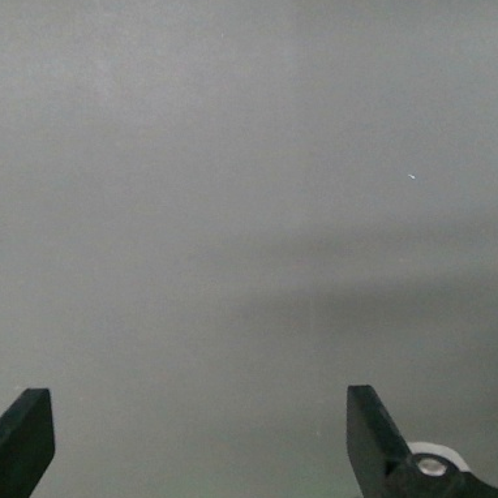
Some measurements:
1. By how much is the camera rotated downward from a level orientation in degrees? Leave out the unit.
76
